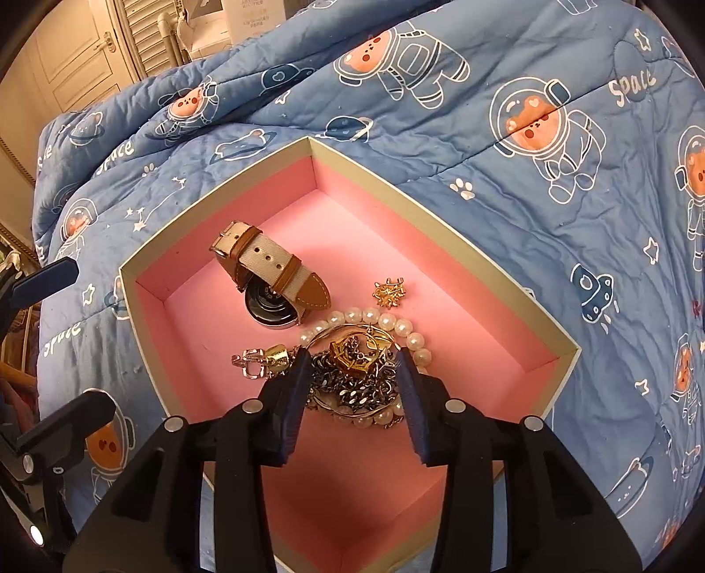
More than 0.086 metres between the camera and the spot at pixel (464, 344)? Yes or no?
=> Yes
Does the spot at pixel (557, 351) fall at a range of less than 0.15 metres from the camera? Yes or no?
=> Yes
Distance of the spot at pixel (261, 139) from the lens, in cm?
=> The spot at pixel (261, 139) sits about 23.0 centimetres away.
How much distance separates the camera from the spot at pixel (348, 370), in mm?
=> The spot at pixel (348, 370) sits about 128 millimetres away.
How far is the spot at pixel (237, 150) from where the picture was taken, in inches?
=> The camera is 8.8 inches from the spot at pixel (237, 150).
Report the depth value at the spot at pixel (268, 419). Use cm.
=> The spot at pixel (268, 419) sits about 7.1 centimetres away.
